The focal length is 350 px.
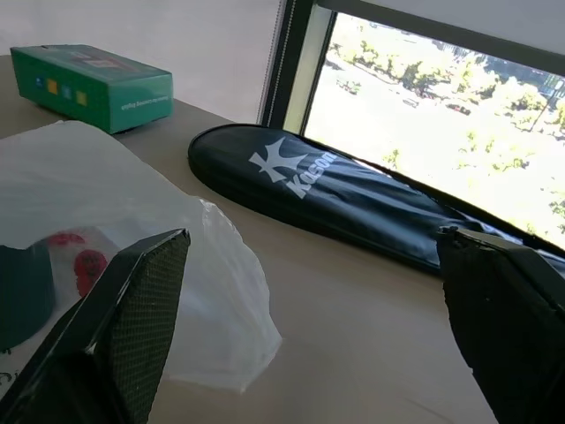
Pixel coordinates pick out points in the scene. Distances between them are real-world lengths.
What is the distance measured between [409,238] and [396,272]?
0.162ft

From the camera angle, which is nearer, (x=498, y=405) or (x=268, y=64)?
(x=498, y=405)

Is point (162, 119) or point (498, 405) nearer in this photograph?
point (498, 405)

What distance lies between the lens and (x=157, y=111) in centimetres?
54.2

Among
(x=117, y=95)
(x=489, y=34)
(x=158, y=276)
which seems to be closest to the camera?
(x=158, y=276)

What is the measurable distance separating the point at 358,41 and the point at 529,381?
3.059 ft

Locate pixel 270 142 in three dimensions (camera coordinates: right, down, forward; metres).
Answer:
(-0.010, -0.104, 0.534)

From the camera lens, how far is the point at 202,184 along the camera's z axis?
0.461 m

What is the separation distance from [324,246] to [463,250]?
0.323 meters

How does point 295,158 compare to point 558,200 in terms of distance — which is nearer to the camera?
point 295,158

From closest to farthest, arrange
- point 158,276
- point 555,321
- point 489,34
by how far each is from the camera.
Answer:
point 555,321 → point 158,276 → point 489,34

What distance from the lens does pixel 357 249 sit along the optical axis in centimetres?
41.4

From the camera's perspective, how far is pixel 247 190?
0.431 m

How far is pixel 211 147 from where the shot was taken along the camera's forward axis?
483 millimetres

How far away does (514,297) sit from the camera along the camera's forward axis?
6.7 centimetres

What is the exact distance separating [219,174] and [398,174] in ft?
0.885

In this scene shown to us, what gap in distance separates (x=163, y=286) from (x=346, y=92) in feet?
3.037

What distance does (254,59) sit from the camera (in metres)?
0.806

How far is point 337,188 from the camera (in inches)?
17.97

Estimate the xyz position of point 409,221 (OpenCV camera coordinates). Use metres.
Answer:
(0.164, 0.012, 0.434)

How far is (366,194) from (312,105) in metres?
0.566

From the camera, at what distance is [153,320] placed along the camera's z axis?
7.6cm

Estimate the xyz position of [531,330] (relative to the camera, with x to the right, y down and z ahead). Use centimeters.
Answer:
(4.6, 2.2, 6.3)
